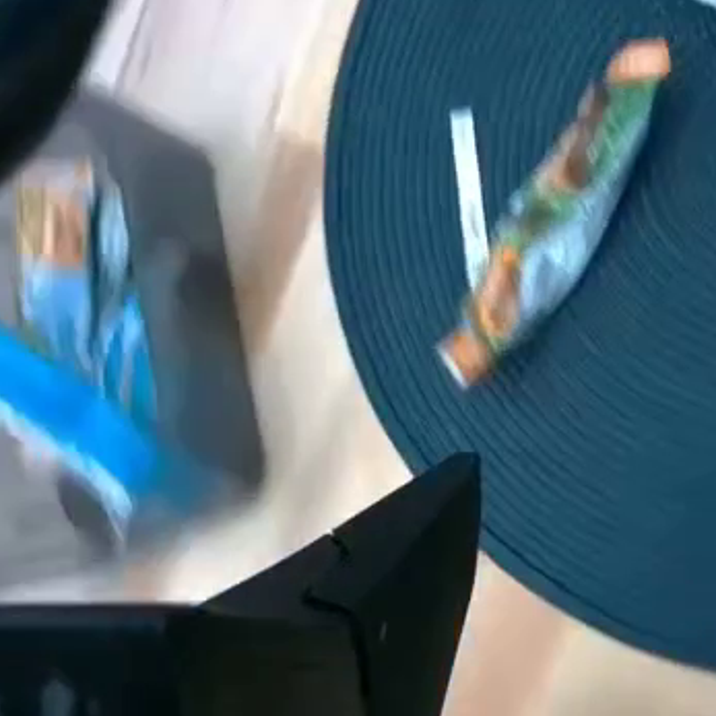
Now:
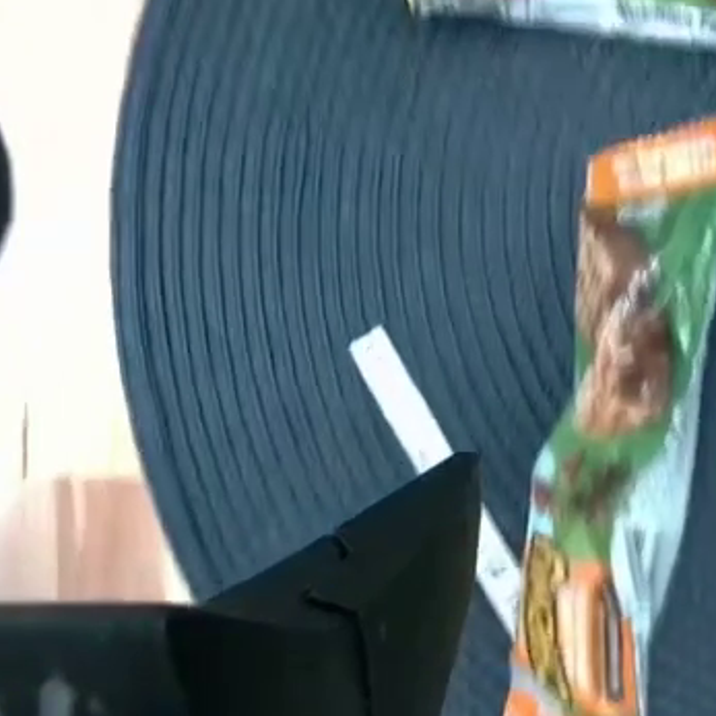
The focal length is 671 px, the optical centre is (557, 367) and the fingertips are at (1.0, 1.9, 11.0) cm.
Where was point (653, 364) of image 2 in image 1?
[584, 166]
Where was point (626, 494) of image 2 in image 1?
[543, 224]
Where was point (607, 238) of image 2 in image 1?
[596, 96]
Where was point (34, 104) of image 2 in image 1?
out of view
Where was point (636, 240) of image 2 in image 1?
[605, 99]
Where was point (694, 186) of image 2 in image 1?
[650, 81]
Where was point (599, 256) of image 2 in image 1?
[588, 104]
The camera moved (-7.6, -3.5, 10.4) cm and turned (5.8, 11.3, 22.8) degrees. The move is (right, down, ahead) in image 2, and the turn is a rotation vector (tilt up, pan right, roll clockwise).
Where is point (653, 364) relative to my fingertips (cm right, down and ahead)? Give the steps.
In image 1: (584, 166)
Lens distortion: small
With the camera's turn undone = (584, 166) rotated by (-5.8, -11.3, -22.8) degrees = (388, 264)
Shift in x = 388 - 653 = -265 px
Pixels from centre = 388 - 557 = -169 px
Depth = (focal length × move right - pixels from centre × move ahead) / shift = (671 × (-7.6) - (-169) × 10.4) / (-265) = (-5099.6 - (-1757.6)) / (-265) = -3342 / (-265) = 12.6 cm
Right of the camera = (x - centre x) × depth / focal length = (653 - 557) × 12.6 / 671 = 1.8 cm
Down from the camera = (y - centre y) × depth / focal length = (364 - 367) × 12.6 / 671 = -0.1 cm
From the fingertips = (right, down, depth) - fingertips = (1.8, -0.1, 12.6) - (1.0, 1.9, 11.0) = (0.8, -2.0, 1.6) cm
If I closed now, would that point be between the fingertips? no
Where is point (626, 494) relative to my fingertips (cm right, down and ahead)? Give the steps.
In image 1: (543, 224)
Lens distortion: small
With the camera's turn undone = (543, 224) rotated by (-5.8, -11.3, -22.8) degrees = (371, 332)
Shift in x = 371 - 626 = -255 px
Pixels from centre = 371 - 557 = -186 px
Depth = (focal length × move right - pixels from centre × move ahead) / shift = (671 × (-7.6) - (-186) × 10.4) / (-255) = (-5099.6 - (-1934.4)) / (-255) = -3165.2 / (-255) = 12.4 cm
Right of the camera = (x - centre x) × depth / focal length = (626 - 557) × 12.4 / 671 = 1.3 cm
Down from the camera = (y - centre y) × depth / focal length = (494 - 367) × 12.4 / 671 = 2.3 cm
From the fingertips = (right, down, depth) - fingertips = (1.3, 2.3, 12.4) - (1.0, 1.9, 11.0) = (0.3, 0.4, 1.4) cm
If I closed now, would that point be between the fingertips? maybe
